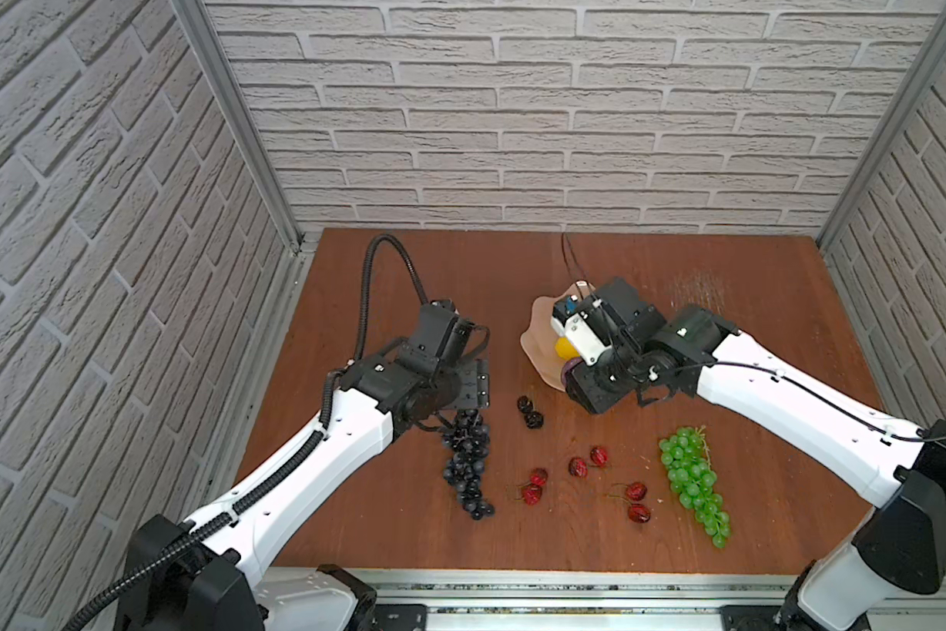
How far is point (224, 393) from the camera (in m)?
1.017
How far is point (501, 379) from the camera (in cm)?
104.2
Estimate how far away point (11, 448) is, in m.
0.585
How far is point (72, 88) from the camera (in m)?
0.658
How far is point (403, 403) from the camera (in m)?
0.561
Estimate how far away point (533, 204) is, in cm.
122.5
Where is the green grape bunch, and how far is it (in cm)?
(686, 454), 88.4 cm
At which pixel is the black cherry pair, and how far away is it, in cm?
(534, 419), 94.4 cm
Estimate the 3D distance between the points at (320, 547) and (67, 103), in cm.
66.4
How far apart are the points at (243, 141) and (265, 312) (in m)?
0.343
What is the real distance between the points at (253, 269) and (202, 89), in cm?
34.4
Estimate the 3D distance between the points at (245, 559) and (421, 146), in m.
0.849
